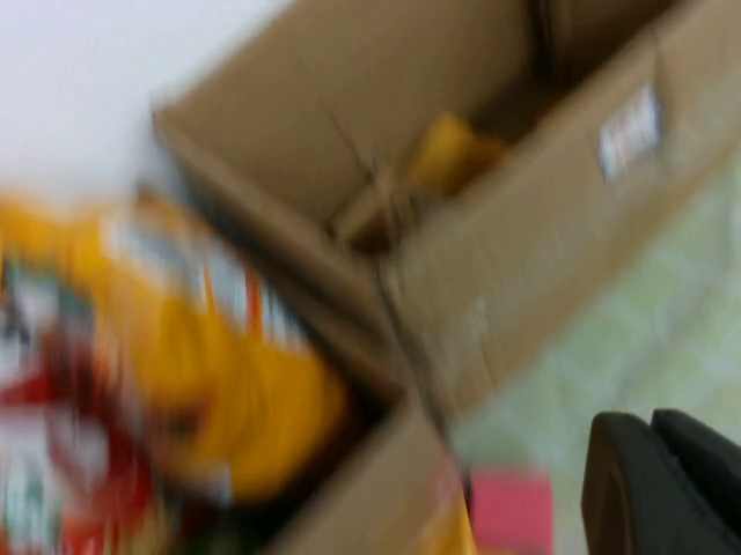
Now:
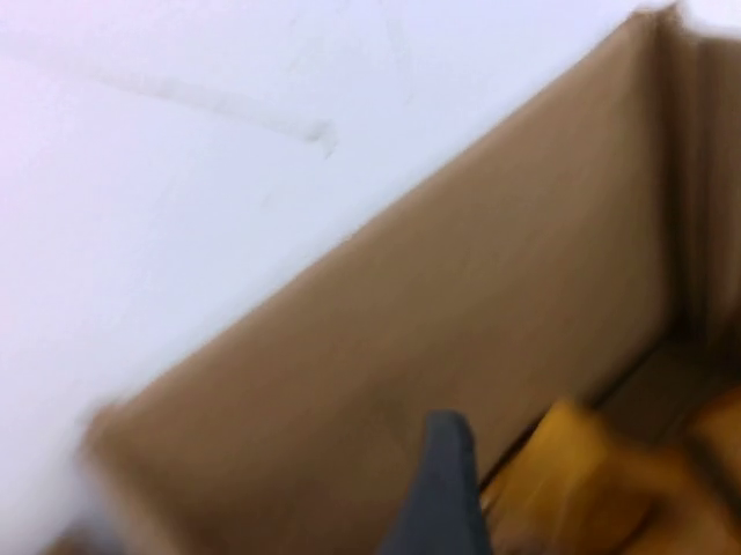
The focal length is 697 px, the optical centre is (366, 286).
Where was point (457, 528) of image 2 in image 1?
on the gripper
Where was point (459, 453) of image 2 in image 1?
on the gripper
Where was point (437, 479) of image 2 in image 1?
on the gripper
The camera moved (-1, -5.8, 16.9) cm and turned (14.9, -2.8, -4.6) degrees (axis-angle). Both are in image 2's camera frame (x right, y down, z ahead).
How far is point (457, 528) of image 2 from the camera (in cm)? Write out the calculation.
Match in image 1: it moves with the camera, so can't triangulate
Depth by eye ~ 7.6 cm
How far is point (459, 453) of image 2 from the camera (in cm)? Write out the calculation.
Match in image 1: it moves with the camera, so can't triangulate
Depth by eye ~ 9.3 cm
